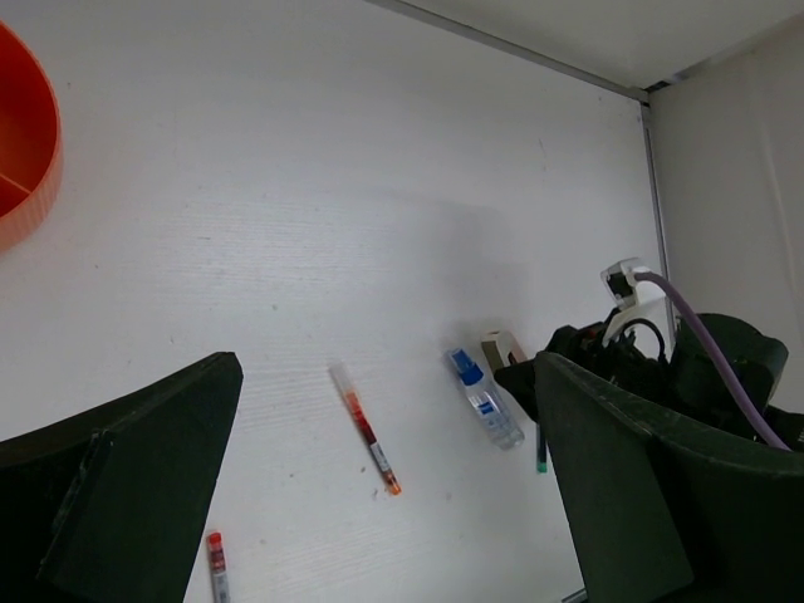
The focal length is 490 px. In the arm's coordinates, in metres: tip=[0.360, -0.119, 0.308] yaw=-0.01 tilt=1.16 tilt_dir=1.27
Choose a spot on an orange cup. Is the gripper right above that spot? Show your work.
Orange cup: pixel (29, 107)
Where the gripper would land: (199, 385)
Offset right in the picture: about -0.123 m
Offset up in the picture: about 0.166 m
Picture right, in the arm's axes = (cos(yaw), sin(yaw)) = (cos(-0.01), sin(-0.01)) = (1.000, -0.010)
Picture up, in the arm's axes = (-sin(yaw), cos(yaw)) = (0.010, 1.000)
Move = offset right * picture right + offset up * picture up = -0.123 * (1.000, -0.010) + 0.166 * (0.010, 1.000) = (-0.121, 0.167) m
Goal = tip + move = (0.360, -0.119) + (-0.121, 0.167) = (0.239, 0.048) m
Length of the move = sqrt((-0.121)^2 + 0.167^2) = 0.206 m
Lined up (within 0.02 m)? 0.206 >= 0.02, so no
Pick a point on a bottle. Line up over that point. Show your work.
Bottle: pixel (500, 426)
Where the gripper would land: (199, 385)
Offset right in the picture: about 0.305 m
Offset up in the picture: about -0.042 m
Picture right, in the arm's axes = (cos(yaw), sin(yaw)) = (cos(-0.01), sin(-0.01)) = (1.000, -0.010)
Picture up, in the arm's axes = (-sin(yaw), cos(yaw)) = (0.010, 1.000)
Move = offset right * picture right + offset up * picture up = 0.305 * (1.000, -0.010) + (-0.042) * (0.010, 1.000) = (0.305, -0.045) m
Goal = tip + move = (0.360, -0.119) + (0.305, -0.045) = (0.665, -0.164) m
Length of the move = sqrt(0.305^2 + (-0.045)^2) = 0.308 m
Already lined up (within 0.02 m)? 0.308 >= 0.02, so no
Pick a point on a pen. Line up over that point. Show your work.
Pen: pixel (339, 373)
Where the gripper would land: (199, 385)
Offset right in the picture: about 0.125 m
Offset up in the picture: about 0.012 m
Picture right, in the arm's axes = (cos(yaw), sin(yaw)) = (cos(-0.01), sin(-0.01)) = (1.000, -0.010)
Picture up, in the arm's axes = (-sin(yaw), cos(yaw)) = (0.010, 1.000)
Move = offset right * picture right + offset up * picture up = 0.125 * (1.000, -0.010) + 0.012 * (0.010, 1.000) = (0.125, 0.011) m
Goal = tip + move = (0.360, -0.119) + (0.125, 0.011) = (0.485, -0.108) m
Length of the move = sqrt(0.125^2 + 0.011^2) = 0.125 m
Already lined up (within 0.02 m)? 0.125 >= 0.02, so no
